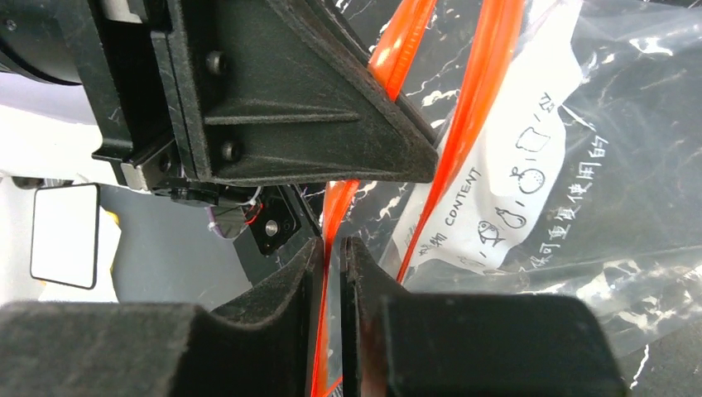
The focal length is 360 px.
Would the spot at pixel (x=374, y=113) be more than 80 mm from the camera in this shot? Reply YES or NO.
YES

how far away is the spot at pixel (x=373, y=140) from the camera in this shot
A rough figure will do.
Its depth is about 12 cm.

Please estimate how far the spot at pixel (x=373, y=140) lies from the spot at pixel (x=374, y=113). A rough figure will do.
roughly 1 cm

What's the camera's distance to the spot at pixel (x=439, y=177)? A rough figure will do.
Maybe 13 cm.

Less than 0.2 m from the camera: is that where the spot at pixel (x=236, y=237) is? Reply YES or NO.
NO

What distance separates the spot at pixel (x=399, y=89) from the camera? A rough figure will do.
Roughly 12 cm from the viewpoint.

